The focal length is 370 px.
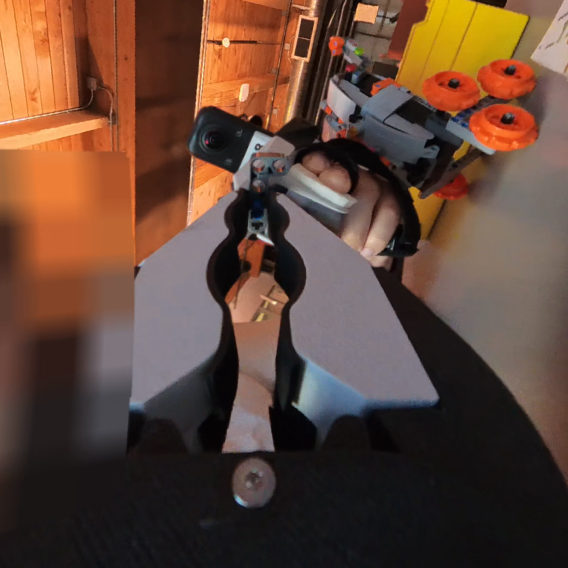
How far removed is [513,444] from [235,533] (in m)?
0.044

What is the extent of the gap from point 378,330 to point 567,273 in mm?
126

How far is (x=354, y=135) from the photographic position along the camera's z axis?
30.1cm

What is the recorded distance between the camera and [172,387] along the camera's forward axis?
0.226 ft

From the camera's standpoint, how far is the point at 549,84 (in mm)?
239

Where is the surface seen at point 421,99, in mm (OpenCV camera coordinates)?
(113, -157, 297)

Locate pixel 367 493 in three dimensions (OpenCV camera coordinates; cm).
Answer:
(1.0, 2.7, 5.5)

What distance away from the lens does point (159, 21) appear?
8.302 ft

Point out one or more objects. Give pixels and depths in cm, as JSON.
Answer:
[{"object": "blue pin", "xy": [257, 215], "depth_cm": 14.4}]

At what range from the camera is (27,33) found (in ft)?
7.539

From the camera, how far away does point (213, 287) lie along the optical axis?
0.090 m

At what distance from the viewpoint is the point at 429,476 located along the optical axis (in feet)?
0.189

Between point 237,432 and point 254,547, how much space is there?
14.80 inches

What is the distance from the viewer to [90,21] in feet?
8.770
